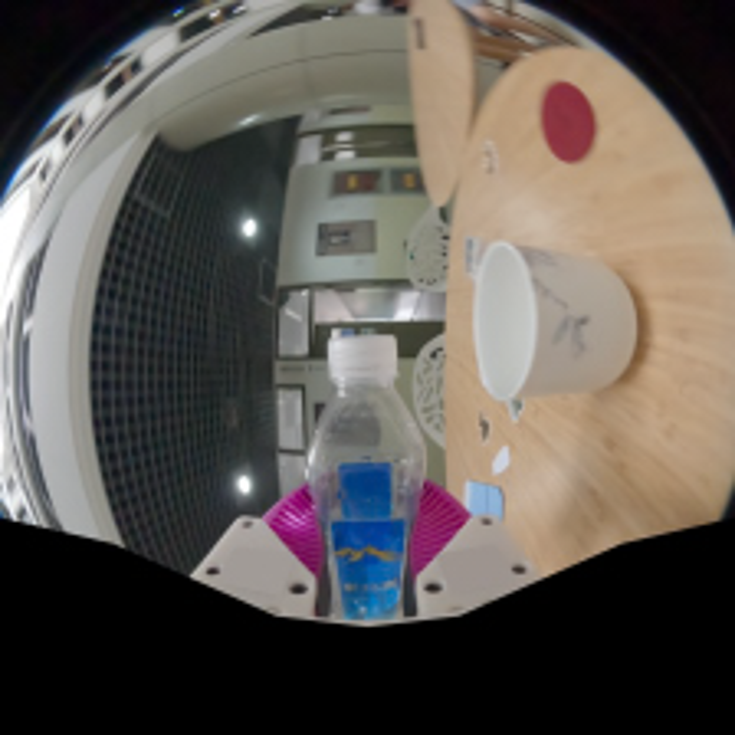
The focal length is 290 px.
- Please report the distance between the lens and pixel (123, 372). [m] Roughly is fine. Digits only.
= 1.3
- Tell me the distance between pixel (457, 418) and pixel (195, 500). [m] Roughly is fine. Digits only.
= 2.4
- How far into the scene is pixel (280, 228), counting from the camera? [m] Roughly is fine. Digits only.
= 4.2
- If I drew a straight line from pixel (123, 372) to pixel (201, 162), how long would it be? [m] Roughly is fine. Digits only.
= 2.0
- Between pixel (602, 431) and pixel (280, 228), how far is it? [m] Roughly is fine. Digits only.
= 4.9
- How far into the scene is pixel (201, 162), counting from the camera? [m] Roughly is fine. Digits only.
= 1.8
- Report the depth value at pixel (424, 191). [m] Roughly is fine. Digits only.
= 4.3
- Pixel (195, 500) closer than 3 m to the lens? Return a boolean.
= true
